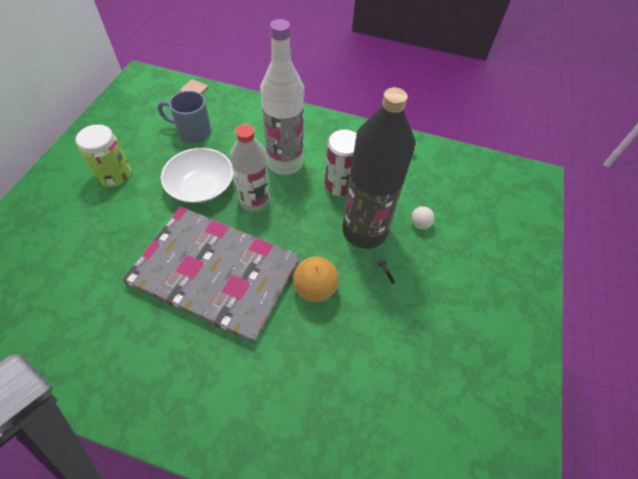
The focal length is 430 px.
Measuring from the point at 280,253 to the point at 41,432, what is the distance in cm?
47.3

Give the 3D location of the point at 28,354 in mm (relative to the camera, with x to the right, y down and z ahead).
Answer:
(-452, 179, 668)

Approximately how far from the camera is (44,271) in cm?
74.7

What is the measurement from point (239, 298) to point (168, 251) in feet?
0.521

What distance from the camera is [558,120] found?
7.002 ft

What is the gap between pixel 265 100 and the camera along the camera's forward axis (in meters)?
0.745

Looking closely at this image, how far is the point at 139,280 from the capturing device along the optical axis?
0.721 meters

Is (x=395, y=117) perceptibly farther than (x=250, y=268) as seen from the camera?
No

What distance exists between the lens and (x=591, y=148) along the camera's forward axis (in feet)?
6.684

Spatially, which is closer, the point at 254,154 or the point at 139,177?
the point at 254,154

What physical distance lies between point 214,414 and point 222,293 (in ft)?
0.607

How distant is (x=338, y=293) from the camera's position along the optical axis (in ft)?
2.446

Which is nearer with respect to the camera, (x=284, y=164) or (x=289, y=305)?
(x=289, y=305)

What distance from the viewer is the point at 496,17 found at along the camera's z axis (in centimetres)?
217.9

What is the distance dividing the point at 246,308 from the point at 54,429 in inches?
15.02

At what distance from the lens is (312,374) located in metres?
0.669

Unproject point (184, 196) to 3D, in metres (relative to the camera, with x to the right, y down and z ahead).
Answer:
(-0.262, -0.084, 0.838)

